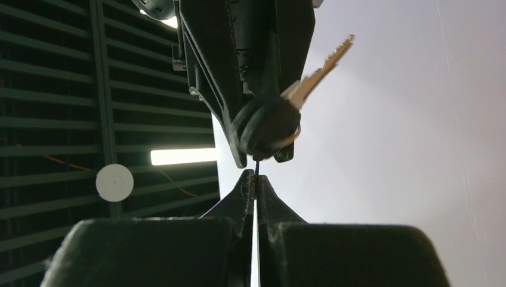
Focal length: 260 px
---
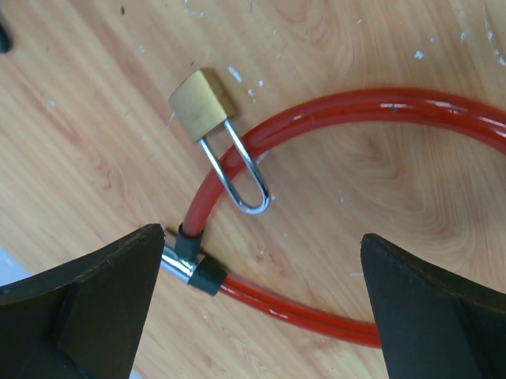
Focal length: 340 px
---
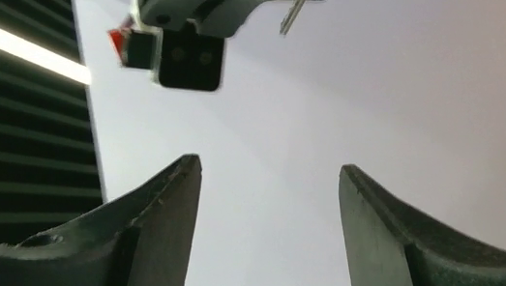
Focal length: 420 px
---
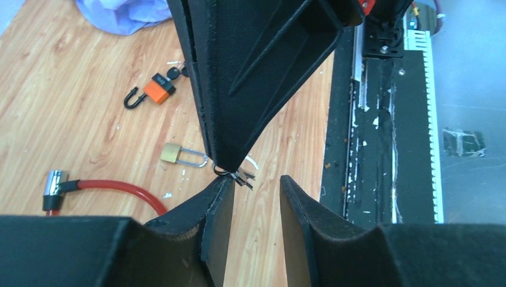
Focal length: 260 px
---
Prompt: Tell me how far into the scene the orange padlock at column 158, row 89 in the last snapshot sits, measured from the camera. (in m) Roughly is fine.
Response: about 0.4 metres

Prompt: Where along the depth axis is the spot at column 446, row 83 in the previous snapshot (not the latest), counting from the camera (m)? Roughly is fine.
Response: about 0.7 metres

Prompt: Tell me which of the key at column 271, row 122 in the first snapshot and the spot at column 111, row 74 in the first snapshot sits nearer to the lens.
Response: the key at column 271, row 122 in the first snapshot

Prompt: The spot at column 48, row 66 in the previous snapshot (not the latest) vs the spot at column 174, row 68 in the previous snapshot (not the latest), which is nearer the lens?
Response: the spot at column 174, row 68 in the previous snapshot (not the latest)

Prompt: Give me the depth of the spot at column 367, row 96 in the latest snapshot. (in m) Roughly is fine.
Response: about 0.4 metres

